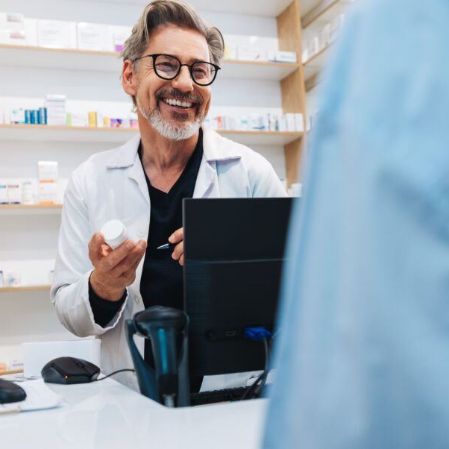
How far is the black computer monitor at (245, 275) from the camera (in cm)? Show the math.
Endpoints: (236, 198), (238, 373)
Physical span ≈ 32.4 cm
Apparent span = √((238 - 236)² + (373 - 198)²) = 175 px
Focal length ≈ 610 px
Depth = focal length · physical span / apparent span = 610 · 32.4 / 175 = 112.9 cm
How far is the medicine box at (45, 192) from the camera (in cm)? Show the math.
Endpoints: (47, 180), (47, 205)
Physical span ≈ 14.2 cm
Apparent span = 205 - 180 = 25 px
Depth = focal length · physical span / apparent span = 610 · 14.2 / 25 = 346.5 cm
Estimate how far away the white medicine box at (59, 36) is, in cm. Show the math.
Endpoints: (36, 34), (76, 34)
Physical span ≈ 23.5 cm
Apparent span = 76 - 36 = 40 px
Depth = focal length · physical span / apparent span = 610 · 23.5 / 40 = 358.4 cm
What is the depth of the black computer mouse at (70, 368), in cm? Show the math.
Endpoints: (41, 370), (100, 370)
Physical span ≈ 13.5 cm
Apparent span = 100 - 41 = 59 px
Depth = focal length · physical span / apparent span = 610 · 13.5 / 59 = 139.6 cm
